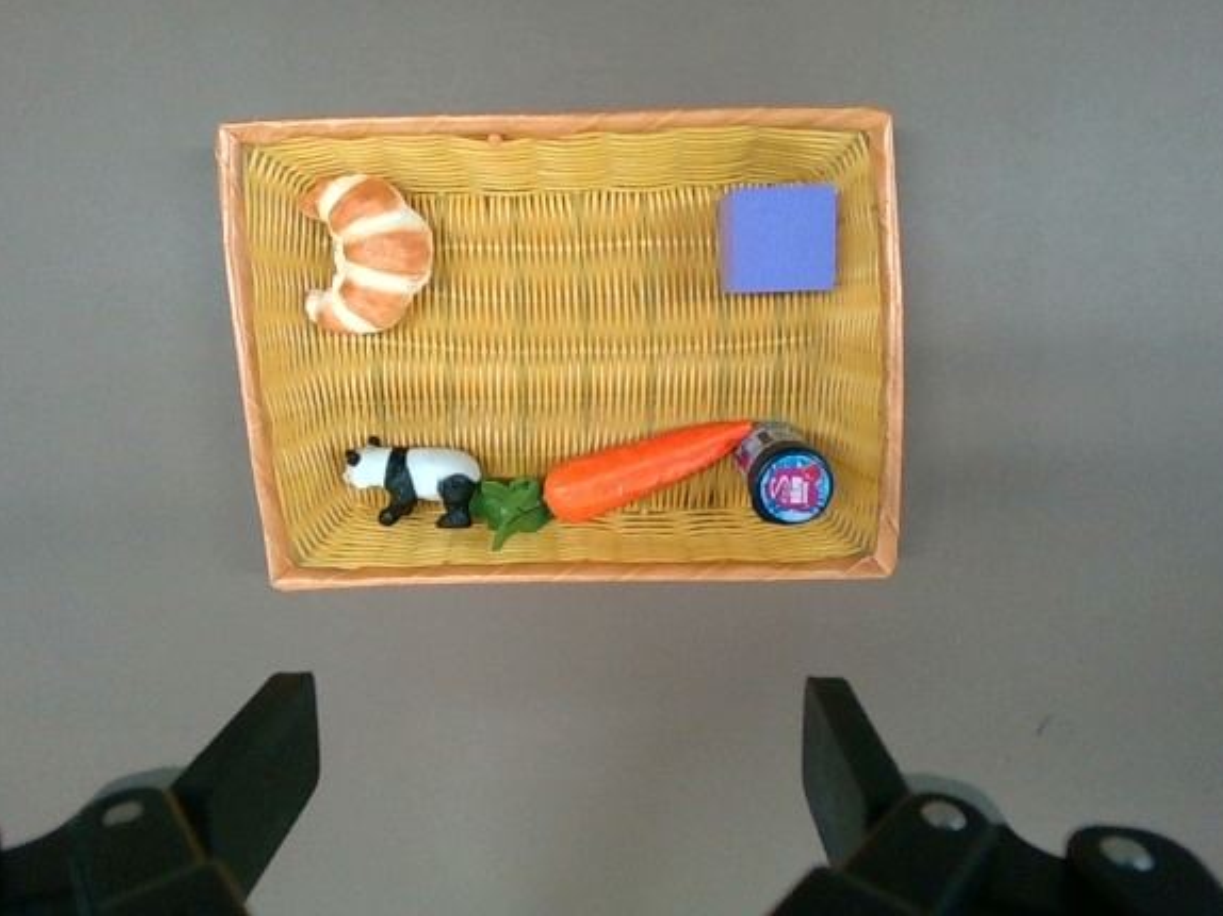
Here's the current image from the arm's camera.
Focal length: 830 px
- Determine whether the croissant must move left or right to become horizontally centred in the image.
- Right.
- For the croissant to end up at the basket at pixel (x=574, y=329), does it shift right or left?
- Right.
- Is the basket at pixel (x=574, y=329) too wide to fit in a gripper that opens to 500 millimetres? (Y/N)
- N.
